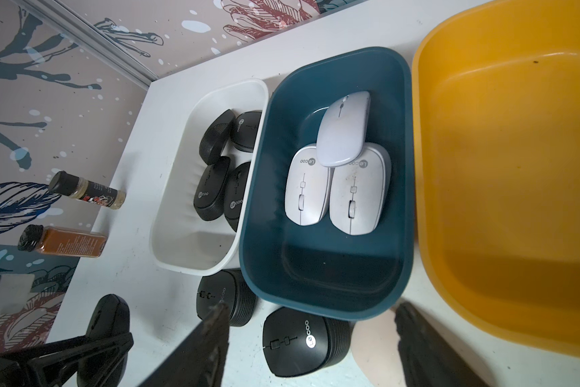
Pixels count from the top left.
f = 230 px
Looking through the wrist camera, on which side of the gripper would you not find the black mouse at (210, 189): left or right?
Options: left | right
Answer: right
If the picture stays fixed, which way must the frame move to put the yellow bin at (524, 72) in the centre, left or right?
Options: left | right
Answer: right
If the yellow bin at (524, 72) gets towed away from the middle of the image, which side goes first, right or left?
Options: left | right
Answer: right
